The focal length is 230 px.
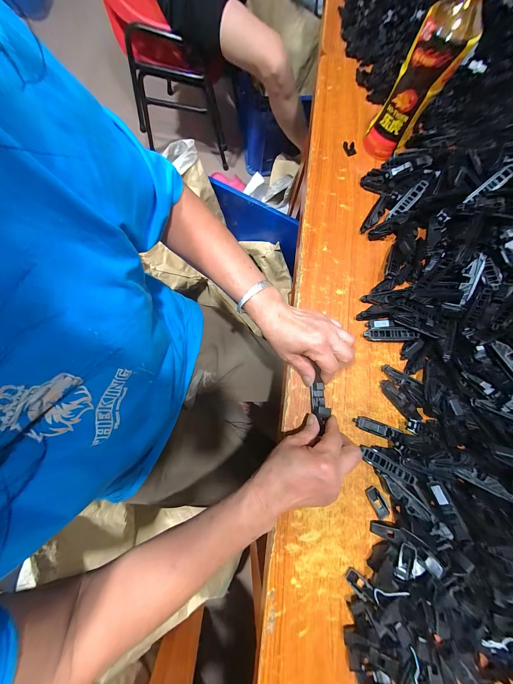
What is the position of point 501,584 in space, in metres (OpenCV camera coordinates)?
(0.310, 0.306, 0.286)

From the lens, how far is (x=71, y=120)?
0.160 metres

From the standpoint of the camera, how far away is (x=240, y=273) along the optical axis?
30.0 cm

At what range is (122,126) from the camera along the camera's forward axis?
225 mm

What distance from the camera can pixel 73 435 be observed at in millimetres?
217

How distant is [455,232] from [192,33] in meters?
0.964

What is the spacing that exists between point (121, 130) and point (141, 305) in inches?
6.68

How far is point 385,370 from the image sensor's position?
34.2 cm

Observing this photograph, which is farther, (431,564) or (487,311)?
(487,311)

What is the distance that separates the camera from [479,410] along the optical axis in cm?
31.2

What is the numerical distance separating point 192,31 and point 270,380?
1054mm

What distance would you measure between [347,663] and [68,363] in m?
0.472

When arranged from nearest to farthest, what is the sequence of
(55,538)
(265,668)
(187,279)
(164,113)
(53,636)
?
(53,636), (265,668), (55,538), (187,279), (164,113)

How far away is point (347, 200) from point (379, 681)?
66.9cm

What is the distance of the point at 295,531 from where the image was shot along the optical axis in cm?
30.2

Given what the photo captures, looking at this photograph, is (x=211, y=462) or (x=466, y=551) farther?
(x=211, y=462)

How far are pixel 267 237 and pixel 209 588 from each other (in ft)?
3.426

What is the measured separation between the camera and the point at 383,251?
390 millimetres

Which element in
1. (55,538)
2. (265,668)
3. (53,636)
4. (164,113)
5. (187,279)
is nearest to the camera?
(53,636)

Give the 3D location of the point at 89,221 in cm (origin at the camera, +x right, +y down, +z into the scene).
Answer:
(-13.1, -9.4, 17.7)

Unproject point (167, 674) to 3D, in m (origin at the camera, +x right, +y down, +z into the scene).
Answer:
(-0.183, 0.680, 0.462)

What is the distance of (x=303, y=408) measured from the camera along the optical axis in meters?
0.331

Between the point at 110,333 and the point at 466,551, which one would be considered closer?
the point at 110,333
